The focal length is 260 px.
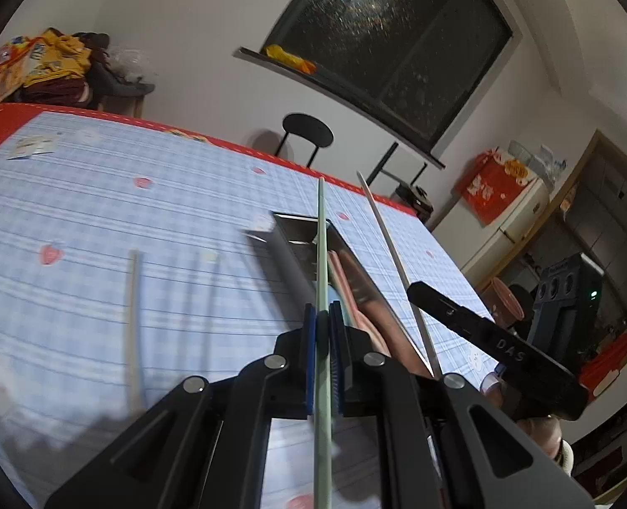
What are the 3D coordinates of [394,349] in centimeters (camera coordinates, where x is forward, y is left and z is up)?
(26.2, -8.9, -10.6)

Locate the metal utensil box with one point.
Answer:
(287, 227)

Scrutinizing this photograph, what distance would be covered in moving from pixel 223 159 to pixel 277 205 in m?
0.140

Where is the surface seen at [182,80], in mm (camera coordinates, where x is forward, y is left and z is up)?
(833, 584, 758)

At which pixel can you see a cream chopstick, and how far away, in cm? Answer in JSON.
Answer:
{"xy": [132, 315], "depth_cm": 16.4}

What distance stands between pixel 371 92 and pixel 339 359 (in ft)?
5.152

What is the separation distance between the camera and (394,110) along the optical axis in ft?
4.601

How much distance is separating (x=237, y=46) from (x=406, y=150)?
3.890 feet

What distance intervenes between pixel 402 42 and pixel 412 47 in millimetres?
83

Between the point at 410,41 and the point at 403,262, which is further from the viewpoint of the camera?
the point at 410,41

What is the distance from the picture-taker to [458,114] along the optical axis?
148.1 cm

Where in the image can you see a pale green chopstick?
(322, 248)

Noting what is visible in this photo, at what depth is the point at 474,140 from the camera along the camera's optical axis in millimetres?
1565

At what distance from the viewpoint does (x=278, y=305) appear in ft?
0.844

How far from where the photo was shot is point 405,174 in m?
1.641

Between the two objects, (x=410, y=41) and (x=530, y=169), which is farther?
(x=530, y=169)

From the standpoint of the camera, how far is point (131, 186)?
9.99 inches

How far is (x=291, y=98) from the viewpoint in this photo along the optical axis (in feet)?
3.535

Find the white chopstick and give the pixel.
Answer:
(397,264)

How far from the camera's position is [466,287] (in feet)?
1.888

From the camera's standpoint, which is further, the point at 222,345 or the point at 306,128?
the point at 306,128
